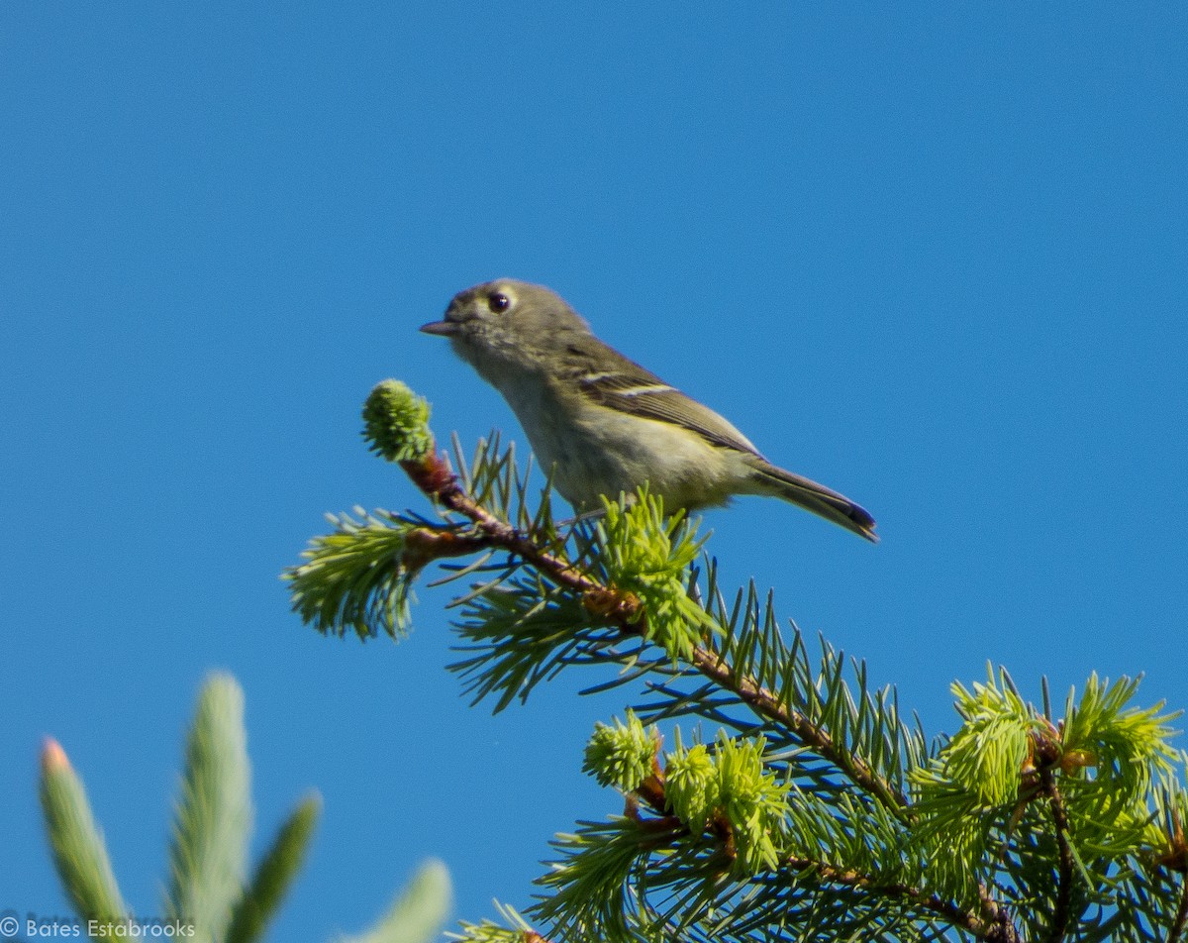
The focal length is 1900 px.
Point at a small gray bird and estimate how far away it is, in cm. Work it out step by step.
Location: (613, 410)
Opposite edges: (445, 314), (877, 539)
Span in pixels = sqrt((877 - 445)^2 + (539 - 314)^2) = 487 px
Real span: about 10.6 cm
Depth = focal length * real span / span in pixels = 1900 * 10.6 / 487 = 41.4 cm
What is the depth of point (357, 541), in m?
0.239
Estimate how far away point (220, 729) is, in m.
0.200
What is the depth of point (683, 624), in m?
0.241
